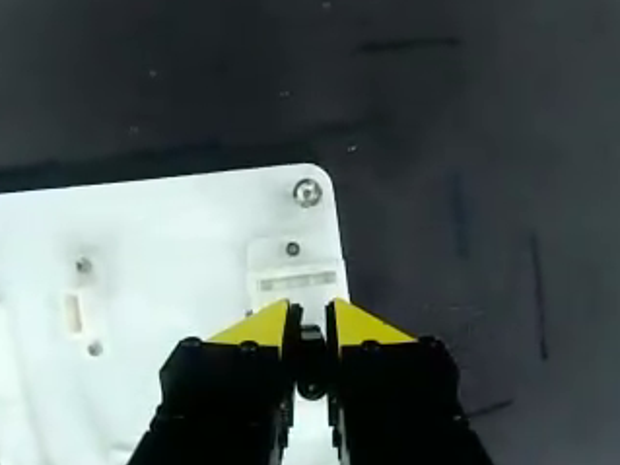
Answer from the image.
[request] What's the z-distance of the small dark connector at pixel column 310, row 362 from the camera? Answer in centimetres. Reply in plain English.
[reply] The small dark connector at pixel column 310, row 362 lies at roughly 10.1 centimetres from the camera.
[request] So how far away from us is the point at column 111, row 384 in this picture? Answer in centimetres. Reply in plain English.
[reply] Looking through the camera, the point at column 111, row 384 is about 13.6 centimetres away.
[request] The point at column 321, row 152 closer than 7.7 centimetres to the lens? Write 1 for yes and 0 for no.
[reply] 0
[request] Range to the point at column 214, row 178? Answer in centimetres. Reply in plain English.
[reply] Along the camera's viewing axis, the point at column 214, row 178 is 13.9 centimetres out.
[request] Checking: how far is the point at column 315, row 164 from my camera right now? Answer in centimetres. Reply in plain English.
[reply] Relative to the camera, the point at column 315, row 164 sits at a depth of 14.7 centimetres.
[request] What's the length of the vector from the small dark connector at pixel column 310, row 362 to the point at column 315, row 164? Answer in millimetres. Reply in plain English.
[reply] Straight-line distance, the small dark connector at pixel column 310, row 362 to the point at column 315, row 164: 74 millimetres.
